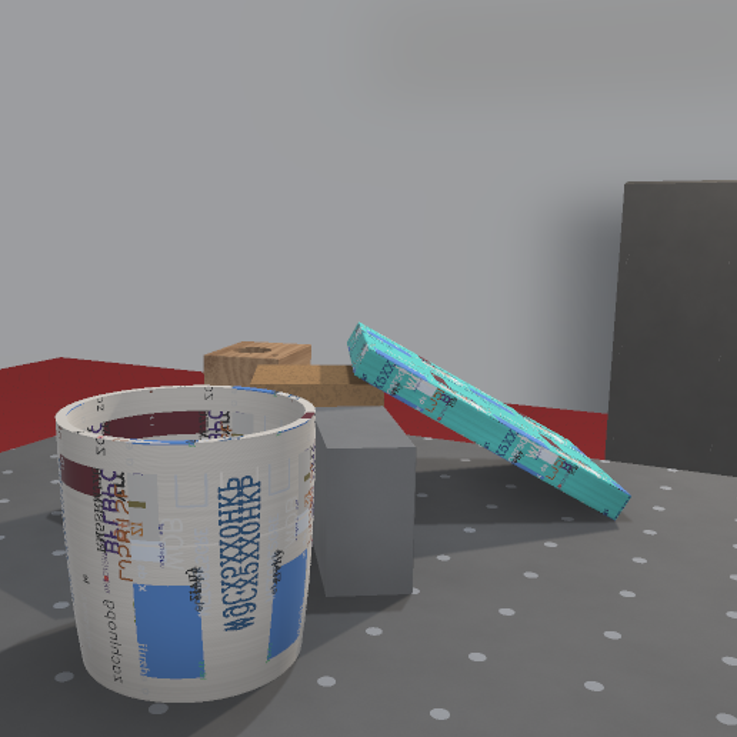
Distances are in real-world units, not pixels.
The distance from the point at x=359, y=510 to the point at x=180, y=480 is 12.2 centimetres.
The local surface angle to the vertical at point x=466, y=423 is 0°.
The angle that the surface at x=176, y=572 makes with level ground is 87°.
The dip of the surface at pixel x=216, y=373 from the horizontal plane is 90°.
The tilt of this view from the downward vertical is 80°.
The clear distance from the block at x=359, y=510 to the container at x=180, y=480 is 2.0 centimetres.
